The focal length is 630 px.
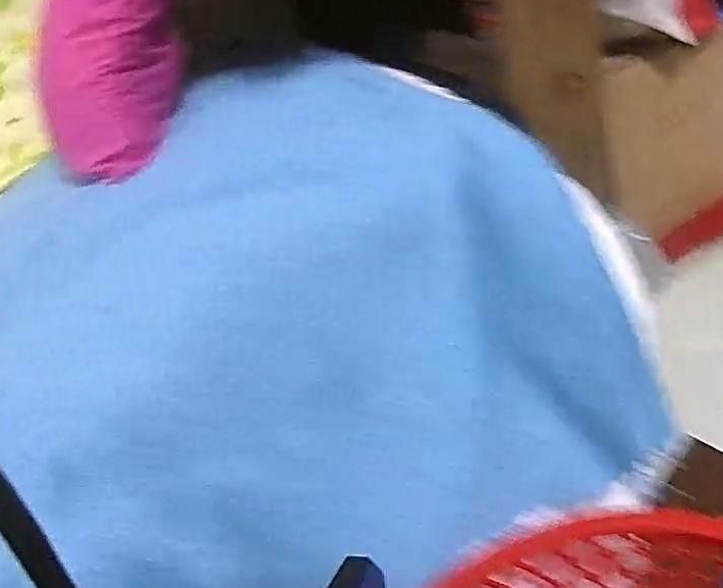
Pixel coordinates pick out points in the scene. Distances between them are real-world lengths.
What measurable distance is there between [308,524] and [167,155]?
41.9 cm

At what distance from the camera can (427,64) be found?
84.3 centimetres

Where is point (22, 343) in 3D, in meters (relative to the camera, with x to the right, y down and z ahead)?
(-0.247, 0.023, 0.403)

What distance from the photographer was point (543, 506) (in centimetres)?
26.6

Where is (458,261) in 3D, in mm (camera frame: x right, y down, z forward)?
(46, -16, 301)

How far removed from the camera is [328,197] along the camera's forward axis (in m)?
0.380

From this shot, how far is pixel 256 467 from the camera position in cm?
26.1

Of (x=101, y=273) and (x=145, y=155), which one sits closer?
(x=101, y=273)

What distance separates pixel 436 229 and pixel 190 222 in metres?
0.194

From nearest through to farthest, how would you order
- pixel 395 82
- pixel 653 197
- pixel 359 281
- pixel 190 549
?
pixel 190 549
pixel 359 281
pixel 395 82
pixel 653 197

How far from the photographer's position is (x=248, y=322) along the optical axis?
32.1 cm

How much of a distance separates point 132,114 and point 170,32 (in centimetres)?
10.1

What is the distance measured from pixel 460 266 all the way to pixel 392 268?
0.034 m

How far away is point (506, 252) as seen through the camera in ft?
1.011

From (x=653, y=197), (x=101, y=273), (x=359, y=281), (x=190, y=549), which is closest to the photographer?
(x=190, y=549)

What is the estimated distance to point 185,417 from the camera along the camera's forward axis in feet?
0.948

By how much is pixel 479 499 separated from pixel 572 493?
0.048 m

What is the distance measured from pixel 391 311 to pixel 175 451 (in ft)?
0.394

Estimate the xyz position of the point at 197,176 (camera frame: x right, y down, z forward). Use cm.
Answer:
(-13.5, -9.5, 48.9)

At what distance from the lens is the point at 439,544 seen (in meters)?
0.255

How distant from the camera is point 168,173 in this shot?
52.1 cm

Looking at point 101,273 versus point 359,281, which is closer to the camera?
point 359,281

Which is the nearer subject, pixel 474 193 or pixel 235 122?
pixel 474 193
